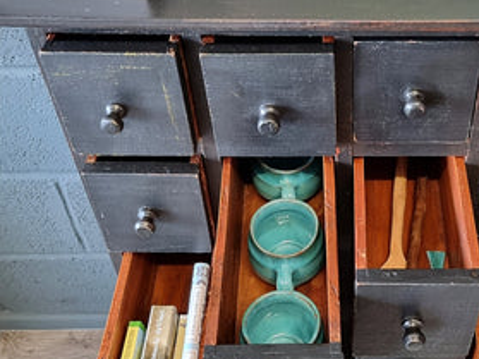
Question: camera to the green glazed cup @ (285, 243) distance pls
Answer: 141.2 centimeters

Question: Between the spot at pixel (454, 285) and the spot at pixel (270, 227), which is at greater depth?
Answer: the spot at pixel (270, 227)

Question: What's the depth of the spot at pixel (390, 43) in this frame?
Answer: 114.6 centimeters

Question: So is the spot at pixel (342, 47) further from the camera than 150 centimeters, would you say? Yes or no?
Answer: no

